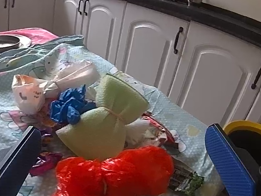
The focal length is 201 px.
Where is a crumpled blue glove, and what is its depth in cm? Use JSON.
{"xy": [69, 105], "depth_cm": 26.1}
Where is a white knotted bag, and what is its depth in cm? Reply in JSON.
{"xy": [37, 92], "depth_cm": 29.5}
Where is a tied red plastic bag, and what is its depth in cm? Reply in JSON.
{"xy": [111, 180], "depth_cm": 17.3}
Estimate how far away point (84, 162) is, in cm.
18.0
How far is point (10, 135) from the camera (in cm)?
25.3
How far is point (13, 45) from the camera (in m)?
0.52
